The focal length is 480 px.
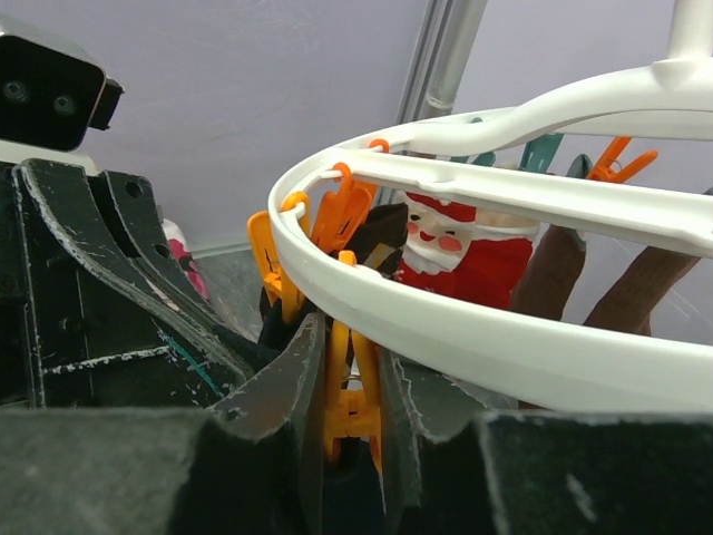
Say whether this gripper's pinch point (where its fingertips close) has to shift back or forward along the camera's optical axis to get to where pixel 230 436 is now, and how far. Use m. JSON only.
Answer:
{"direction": "back", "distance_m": 0.109}

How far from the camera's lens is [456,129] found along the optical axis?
0.277 meters

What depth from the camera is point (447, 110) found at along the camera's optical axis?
746 mm

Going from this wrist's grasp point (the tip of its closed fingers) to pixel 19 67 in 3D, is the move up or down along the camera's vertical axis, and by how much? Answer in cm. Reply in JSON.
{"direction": "up", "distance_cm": 9.0}

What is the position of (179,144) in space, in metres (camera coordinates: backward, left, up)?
(-0.663, 0.243, 0.170)

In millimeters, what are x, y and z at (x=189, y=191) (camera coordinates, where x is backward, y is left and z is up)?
(-720, 249, 114)

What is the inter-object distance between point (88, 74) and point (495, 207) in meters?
0.168

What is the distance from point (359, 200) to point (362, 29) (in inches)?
20.44

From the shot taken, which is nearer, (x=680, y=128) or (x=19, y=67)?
(x=19, y=67)

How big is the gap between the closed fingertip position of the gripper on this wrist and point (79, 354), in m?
0.097

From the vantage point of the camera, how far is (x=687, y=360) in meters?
0.082

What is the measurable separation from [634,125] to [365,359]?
0.167 metres

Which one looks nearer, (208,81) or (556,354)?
(556,354)

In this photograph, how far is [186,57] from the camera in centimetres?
59.1

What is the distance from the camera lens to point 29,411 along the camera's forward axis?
35 mm

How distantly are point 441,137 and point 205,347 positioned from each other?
0.193m

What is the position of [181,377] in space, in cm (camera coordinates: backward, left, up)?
(-15.2, 5.5, -3.5)

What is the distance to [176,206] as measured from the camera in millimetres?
728

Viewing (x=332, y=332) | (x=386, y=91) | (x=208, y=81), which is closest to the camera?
(x=332, y=332)

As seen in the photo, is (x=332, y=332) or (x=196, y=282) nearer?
(x=332, y=332)

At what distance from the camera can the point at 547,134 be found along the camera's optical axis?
0.243 meters

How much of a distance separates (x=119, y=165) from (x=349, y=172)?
0.527m

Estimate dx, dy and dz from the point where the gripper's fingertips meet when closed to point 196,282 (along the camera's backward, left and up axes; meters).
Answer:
(-0.497, 0.214, -0.003)

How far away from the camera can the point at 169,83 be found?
0.604 meters

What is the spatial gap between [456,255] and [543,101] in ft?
0.282

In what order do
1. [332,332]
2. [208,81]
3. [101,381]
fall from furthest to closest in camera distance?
[208,81] → [101,381] → [332,332]

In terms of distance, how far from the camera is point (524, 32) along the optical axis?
0.594 meters
